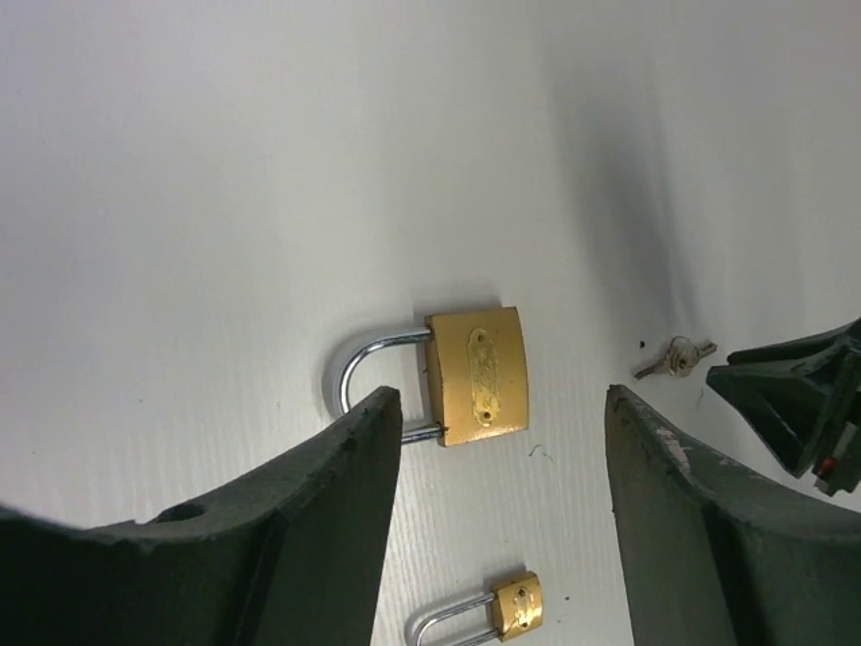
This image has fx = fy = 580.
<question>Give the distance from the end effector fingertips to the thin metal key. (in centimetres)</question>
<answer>27</answer>
